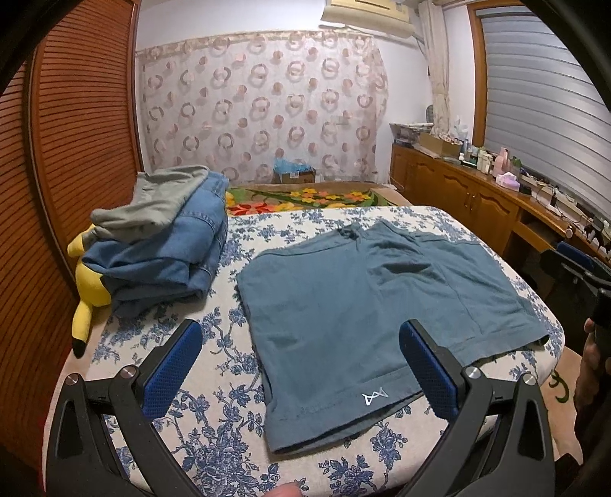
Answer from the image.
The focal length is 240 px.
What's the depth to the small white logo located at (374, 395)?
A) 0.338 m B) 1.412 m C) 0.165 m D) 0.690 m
C
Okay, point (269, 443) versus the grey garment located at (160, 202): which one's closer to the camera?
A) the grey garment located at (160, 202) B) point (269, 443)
B
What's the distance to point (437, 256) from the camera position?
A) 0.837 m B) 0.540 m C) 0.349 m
C
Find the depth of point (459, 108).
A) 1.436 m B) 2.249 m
A
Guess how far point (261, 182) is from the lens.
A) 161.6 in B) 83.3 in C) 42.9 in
B
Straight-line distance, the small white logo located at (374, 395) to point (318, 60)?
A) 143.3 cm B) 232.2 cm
B
